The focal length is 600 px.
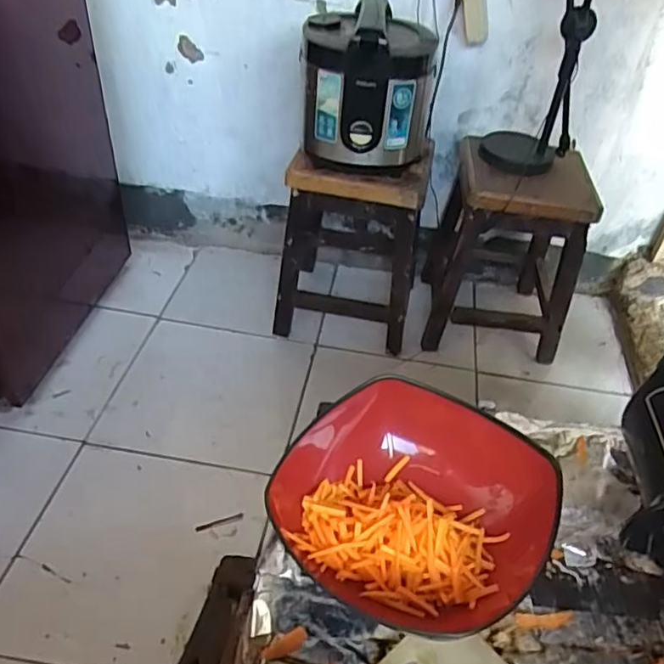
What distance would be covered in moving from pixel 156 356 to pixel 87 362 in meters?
0.157

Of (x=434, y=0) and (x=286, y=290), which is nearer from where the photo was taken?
(x=434, y=0)

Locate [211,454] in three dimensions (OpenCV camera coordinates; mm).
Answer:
(-248, 254, 1244)

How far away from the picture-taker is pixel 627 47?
1.326 metres

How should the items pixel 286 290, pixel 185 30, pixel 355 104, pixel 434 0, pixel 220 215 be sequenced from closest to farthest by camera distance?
pixel 355 104 → pixel 434 0 → pixel 286 290 → pixel 185 30 → pixel 220 215

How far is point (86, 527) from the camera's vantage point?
1116 mm

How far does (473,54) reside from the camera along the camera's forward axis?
1353 mm

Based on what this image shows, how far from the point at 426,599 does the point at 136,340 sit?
1.259 meters

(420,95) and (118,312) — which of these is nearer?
(420,95)

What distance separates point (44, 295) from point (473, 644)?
1.476m

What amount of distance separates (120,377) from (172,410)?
0.566ft

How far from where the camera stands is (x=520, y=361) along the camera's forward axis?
1.508 m

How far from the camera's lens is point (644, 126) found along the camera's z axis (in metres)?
1.431

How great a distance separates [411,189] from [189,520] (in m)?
0.784

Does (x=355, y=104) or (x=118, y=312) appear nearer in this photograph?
(x=355, y=104)

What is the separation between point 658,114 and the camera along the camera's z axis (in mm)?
1416

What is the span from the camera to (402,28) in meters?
1.198

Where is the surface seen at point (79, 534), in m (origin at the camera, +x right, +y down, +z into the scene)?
(-0.459, 0.369, 1.105)

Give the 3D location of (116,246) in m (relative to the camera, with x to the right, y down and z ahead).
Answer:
(-0.637, -0.253, 1.816)

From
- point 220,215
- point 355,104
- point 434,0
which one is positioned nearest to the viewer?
point 355,104

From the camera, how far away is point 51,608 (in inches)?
39.47

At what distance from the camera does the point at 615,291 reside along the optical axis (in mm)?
1724

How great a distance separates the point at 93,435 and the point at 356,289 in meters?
0.881
